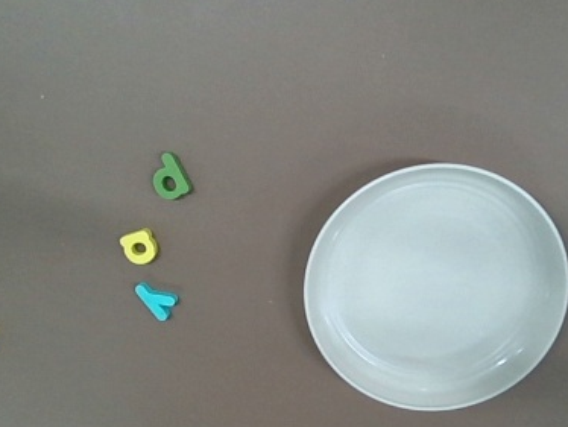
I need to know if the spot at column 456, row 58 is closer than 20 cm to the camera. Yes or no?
no

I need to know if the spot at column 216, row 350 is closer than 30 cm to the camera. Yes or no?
no

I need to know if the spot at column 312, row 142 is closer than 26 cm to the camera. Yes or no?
no

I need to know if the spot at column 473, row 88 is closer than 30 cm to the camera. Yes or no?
no

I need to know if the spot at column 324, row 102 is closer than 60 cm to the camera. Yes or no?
yes

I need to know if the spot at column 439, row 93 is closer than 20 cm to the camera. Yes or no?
no

